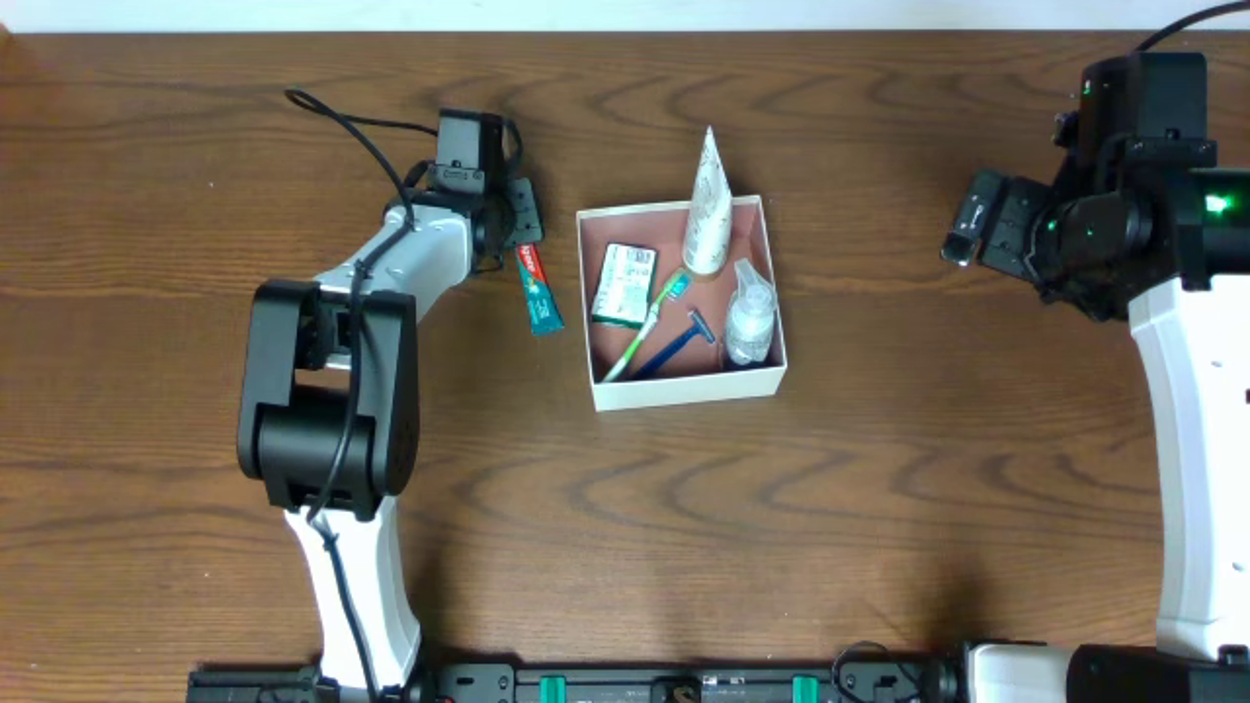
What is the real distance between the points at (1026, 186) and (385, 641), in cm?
55.9
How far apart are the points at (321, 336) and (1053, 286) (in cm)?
49.2
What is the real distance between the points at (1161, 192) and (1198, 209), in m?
0.019
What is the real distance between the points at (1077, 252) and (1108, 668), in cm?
23.9
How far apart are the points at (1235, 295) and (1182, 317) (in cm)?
2.5
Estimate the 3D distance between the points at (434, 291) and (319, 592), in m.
0.227
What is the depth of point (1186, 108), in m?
0.487
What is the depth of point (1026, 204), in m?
0.614
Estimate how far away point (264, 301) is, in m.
0.531
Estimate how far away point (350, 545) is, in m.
0.576
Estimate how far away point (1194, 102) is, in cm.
48.7
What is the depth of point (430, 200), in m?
0.723
